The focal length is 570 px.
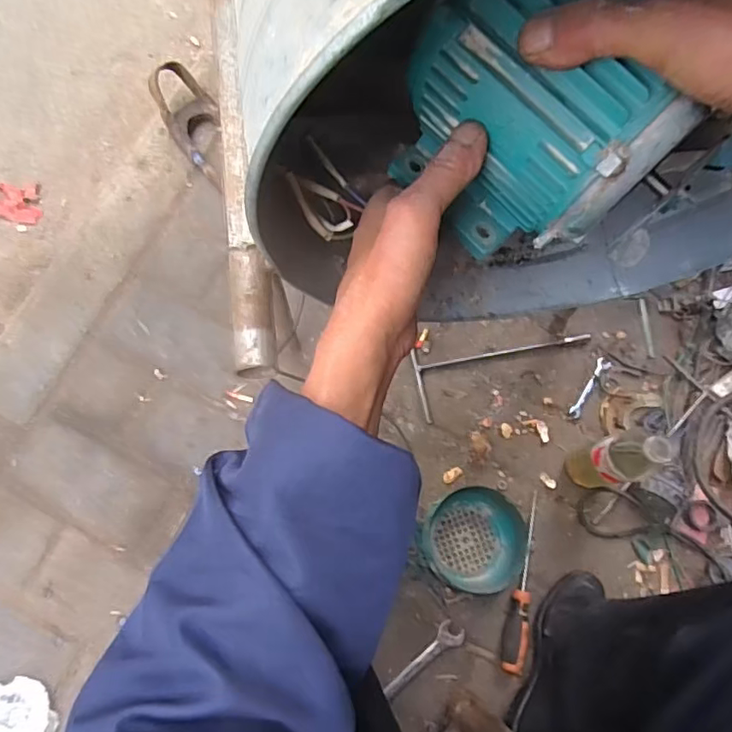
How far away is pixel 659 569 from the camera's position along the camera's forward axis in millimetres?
878

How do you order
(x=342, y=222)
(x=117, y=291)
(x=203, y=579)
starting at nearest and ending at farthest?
(x=203, y=579) < (x=342, y=222) < (x=117, y=291)

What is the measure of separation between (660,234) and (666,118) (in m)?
0.242

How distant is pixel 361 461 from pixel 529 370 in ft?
2.355

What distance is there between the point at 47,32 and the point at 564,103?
1413 mm

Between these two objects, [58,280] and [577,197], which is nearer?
[577,197]

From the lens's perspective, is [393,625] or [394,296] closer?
[394,296]

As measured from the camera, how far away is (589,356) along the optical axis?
968 millimetres

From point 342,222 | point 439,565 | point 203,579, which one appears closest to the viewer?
point 203,579

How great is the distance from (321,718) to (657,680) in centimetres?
29.9

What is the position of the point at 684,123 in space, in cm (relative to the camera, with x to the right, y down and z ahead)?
(15.1, -11.4, 27.2)

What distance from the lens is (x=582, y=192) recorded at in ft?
0.965

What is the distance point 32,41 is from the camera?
125.9cm

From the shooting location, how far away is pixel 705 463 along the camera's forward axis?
91.2cm

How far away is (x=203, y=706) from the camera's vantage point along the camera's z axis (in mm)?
251

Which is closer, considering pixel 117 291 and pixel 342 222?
pixel 342 222

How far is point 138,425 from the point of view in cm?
90.1

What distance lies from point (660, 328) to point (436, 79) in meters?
0.838

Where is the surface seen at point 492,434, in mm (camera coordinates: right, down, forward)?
(202, 110, 910)

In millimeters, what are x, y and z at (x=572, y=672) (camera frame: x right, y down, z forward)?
(242, 359, 670)

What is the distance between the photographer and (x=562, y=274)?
527mm

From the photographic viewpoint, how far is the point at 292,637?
0.892ft

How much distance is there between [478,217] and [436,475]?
57.9cm
